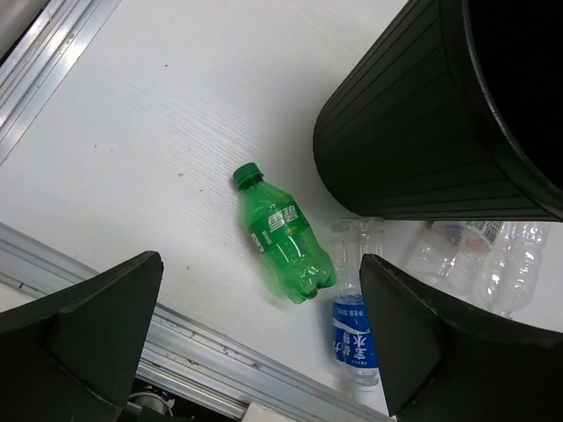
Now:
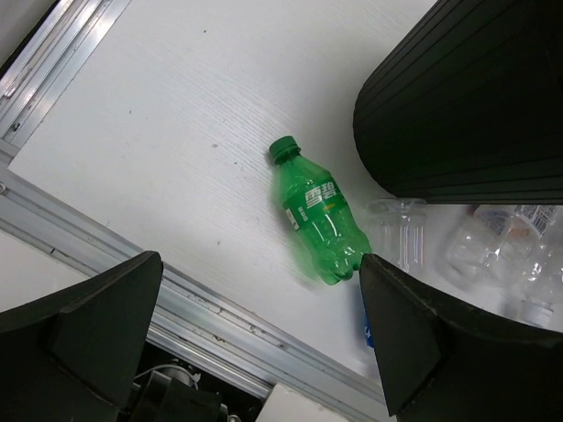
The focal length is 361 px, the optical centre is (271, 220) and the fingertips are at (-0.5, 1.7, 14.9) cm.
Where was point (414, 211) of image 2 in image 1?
[373, 229]
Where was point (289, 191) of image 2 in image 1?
[254, 215]
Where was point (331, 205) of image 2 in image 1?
[293, 227]
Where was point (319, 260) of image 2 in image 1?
[285, 280]
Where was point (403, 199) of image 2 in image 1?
[363, 218]
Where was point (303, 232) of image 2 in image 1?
[268, 254]
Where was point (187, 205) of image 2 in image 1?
[155, 233]
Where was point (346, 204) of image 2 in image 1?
[308, 225]
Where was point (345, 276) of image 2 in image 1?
[309, 295]
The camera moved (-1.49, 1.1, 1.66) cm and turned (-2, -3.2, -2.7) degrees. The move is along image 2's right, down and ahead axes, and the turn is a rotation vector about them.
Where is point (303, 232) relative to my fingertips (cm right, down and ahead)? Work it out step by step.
Match in image 1: (268, 254)
Lens distortion: small
Without the rotation = (268, 254) rotated by (2, 3.2, 2.7) degrees = (287, 242)
Shift in x = 287 − 303 = -16 px
Pixels from centre = 287 − 271 = 16 px
Depth = (focal length × move right − pixels from centre × move ahead) / shift = (361 × (-1.49) − 16 × 1.66) / (-16) = (-537.89 − 26.56) / (-16) = -564.45 / (-16) = 35.3 cm
Right of the camera = (x − centre x) × depth / focal length = (303 − 271) × 35.3 / 361 = 3.1 cm
Down from the camera = (y − centre y) × depth / focal length = (232 − 220) × 35.3 / 361 = 1.2 cm
From the fingertips = (right, down, depth) − fingertips = (3.1, 1.2, 35.3) − (-0.5, 1.7, 14.9) = (3.6, -0.5, 20.4) cm
Between the fingers? no
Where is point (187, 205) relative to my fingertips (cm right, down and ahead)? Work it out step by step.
Match in image 1: (155, 233)
Lens distortion: small
Without the rotation = (155, 233) rotated by (2, 3.2, 2.7) degrees = (177, 215)
Shift in x = 177 − 187 = -10 px
Pixels from centre = 177 − 271 = -94 px
Depth = (focal length × move right − pixels from centre × move ahead) / shift = (361 × (-1.49) − (-94) × 1.66) / (-10) = (-537.89 − (-156.04)) / (-10) = -381.85 / (-10) = 38.2 cm
Right of the camera = (x − centre x) × depth / focal length = (187 − 271) × 38.2 / 361 = -8.9 cm
Down from the camera = (y − centre y) × depth / focal length = (205 − 220) × 38.2 / 361 = -1.6 cm
From the fingertips = (right, down, depth) − fingertips = (-8.9, -1.6, 38.2) − (-0.5, 1.7, 14.9) = (-8.4, -3.3, 23.3) cm
Between the fingers? no
